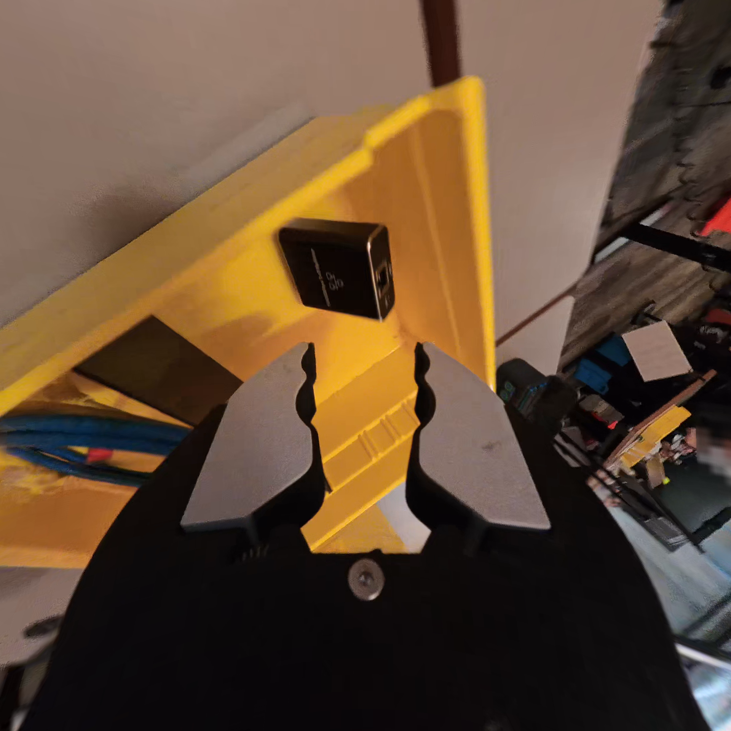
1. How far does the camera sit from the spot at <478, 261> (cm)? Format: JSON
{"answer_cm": 12.6}
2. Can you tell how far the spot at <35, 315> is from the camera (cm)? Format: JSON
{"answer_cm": 13.1}
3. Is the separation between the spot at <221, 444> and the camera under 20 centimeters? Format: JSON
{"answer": true}
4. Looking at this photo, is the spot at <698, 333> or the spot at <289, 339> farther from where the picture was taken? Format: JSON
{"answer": "spot at <698, 333>"}
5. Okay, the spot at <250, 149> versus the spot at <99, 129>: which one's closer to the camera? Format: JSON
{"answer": "spot at <99, 129>"}
